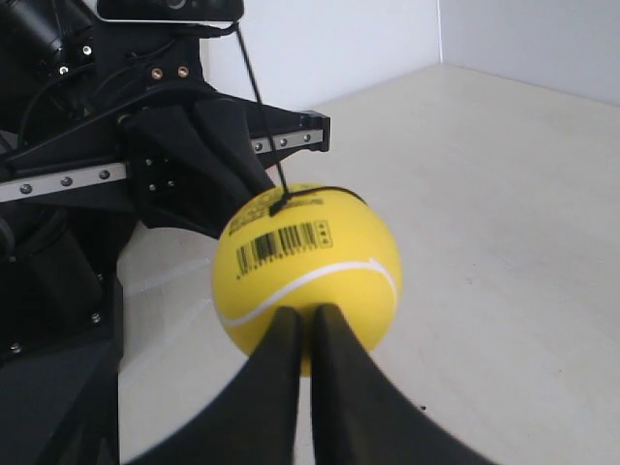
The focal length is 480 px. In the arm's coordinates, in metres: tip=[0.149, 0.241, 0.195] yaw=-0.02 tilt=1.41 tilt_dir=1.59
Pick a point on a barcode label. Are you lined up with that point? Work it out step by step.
Barcode label: at (281, 236)
Going straight down, the gripper lands at: (306, 340)
Gap right in the image ~ -0.002 m
Gap up in the image ~ 0.013 m
Image right, in the arm's axes = (cos(yaw), sin(yaw)) = (cos(-0.02), sin(-0.02)) = (1.000, -0.020)
Image up, in the arm's axes = (-sin(yaw), cos(yaw)) = (0.020, 1.000)
Move = gap right * image right + gap up * image up = -0.002 * (1.000, -0.020) + 0.013 * (0.020, 1.000) = (-0.002, 0.013) m
Target = tip + move = (0.149, 0.241) + (-0.002, 0.013) = (0.147, 0.254) m
Distance to move = sqrt((-0.002)**2 + 0.013**2) = 0.013 m
Lined up (within 0.02 m)? 0.013 < 0.02, so yes
